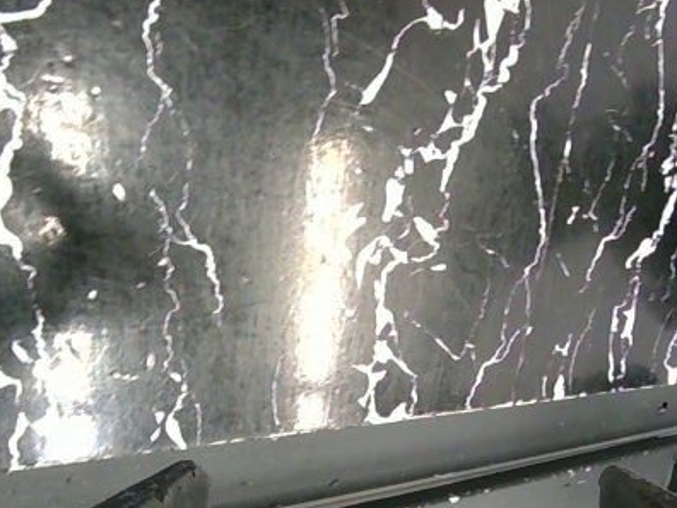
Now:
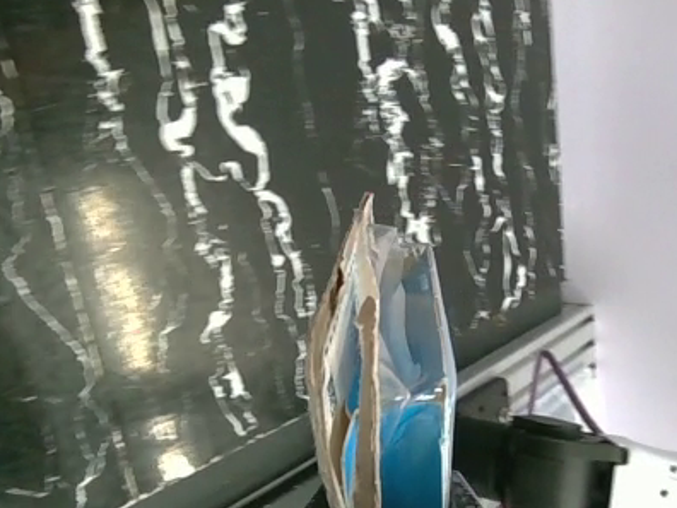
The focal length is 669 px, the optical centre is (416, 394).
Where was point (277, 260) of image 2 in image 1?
out of view
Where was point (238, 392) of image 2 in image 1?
[627, 334]
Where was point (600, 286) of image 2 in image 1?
out of view
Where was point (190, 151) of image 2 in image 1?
out of view
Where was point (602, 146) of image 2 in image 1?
out of view
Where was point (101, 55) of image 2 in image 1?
out of view
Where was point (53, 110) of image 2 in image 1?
out of view
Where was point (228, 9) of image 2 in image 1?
out of view
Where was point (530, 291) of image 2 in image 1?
out of view
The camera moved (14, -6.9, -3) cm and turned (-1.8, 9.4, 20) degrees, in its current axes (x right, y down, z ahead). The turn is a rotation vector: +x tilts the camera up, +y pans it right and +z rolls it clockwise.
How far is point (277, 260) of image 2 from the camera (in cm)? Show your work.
In image 1: out of view, so can't triangulate
Depth by eye ≈ 40.9 cm
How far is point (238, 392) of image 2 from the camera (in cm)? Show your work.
In image 1: (627, 334)
Lens distortion: small
Corrected for the turn = (627, 334) rotated by (1.8, -9.4, -20) degrees = (479, 267)
Shift in x = 479 - 238 = 241 px
Pixels from centre = 479 - 416 = 63 px
Depth = (focal length · move right - pixels from centre · move ahead) / shift = (669 · 14 - 63 · (-3)) / 241 = (9366 - (-189)) / 241 = 9555 / 241 = 39.6 cm
